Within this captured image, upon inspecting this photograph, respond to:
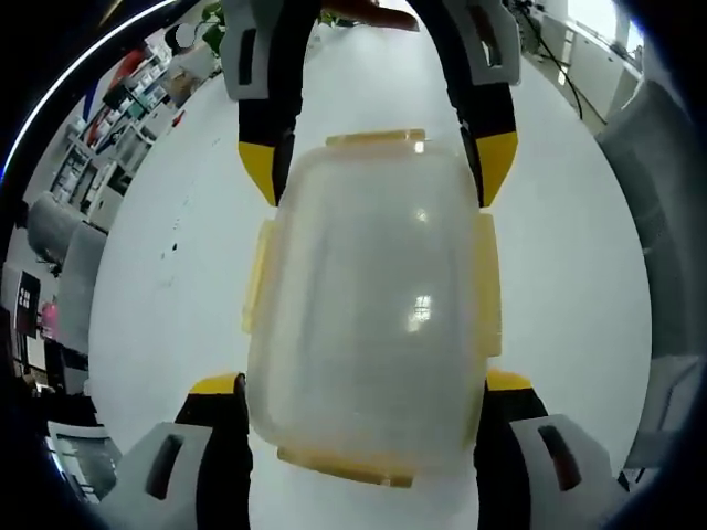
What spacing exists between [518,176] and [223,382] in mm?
268

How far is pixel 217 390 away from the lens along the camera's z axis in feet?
0.249

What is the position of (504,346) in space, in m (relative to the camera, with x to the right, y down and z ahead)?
(0.103, 0.056, 0.136)

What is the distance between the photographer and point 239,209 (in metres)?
0.238

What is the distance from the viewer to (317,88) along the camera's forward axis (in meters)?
0.297

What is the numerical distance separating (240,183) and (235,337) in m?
0.185

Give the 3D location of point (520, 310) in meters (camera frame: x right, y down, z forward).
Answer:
(0.119, 0.032, 0.140)

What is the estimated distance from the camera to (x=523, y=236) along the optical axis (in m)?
0.155

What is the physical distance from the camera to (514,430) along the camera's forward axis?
47mm

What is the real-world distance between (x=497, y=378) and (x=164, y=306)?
35.3 centimetres

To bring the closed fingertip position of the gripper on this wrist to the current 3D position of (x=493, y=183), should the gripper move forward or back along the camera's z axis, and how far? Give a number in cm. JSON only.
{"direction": "back", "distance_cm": 2.6}

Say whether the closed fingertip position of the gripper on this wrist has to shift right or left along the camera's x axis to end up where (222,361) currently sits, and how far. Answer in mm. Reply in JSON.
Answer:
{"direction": "left", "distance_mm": 127}

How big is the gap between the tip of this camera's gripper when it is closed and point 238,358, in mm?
125

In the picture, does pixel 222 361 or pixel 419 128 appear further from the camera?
pixel 419 128

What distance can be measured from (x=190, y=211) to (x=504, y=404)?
0.387 metres

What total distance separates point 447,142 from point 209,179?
1.067 ft

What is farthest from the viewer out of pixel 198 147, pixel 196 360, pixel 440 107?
pixel 198 147

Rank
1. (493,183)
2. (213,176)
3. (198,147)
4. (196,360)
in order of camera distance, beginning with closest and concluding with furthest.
(493,183), (196,360), (213,176), (198,147)

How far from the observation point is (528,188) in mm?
166

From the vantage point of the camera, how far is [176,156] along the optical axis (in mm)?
379

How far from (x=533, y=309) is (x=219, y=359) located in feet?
0.902

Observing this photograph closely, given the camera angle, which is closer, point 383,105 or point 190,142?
point 383,105

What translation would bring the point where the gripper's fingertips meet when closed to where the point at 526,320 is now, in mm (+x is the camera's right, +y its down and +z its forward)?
(125, -11, 12)

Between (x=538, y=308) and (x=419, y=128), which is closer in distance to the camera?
(x=538, y=308)

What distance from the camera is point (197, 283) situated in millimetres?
221

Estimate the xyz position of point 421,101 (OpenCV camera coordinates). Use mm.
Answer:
(78, -207, 232)

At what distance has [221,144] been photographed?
31.4 centimetres
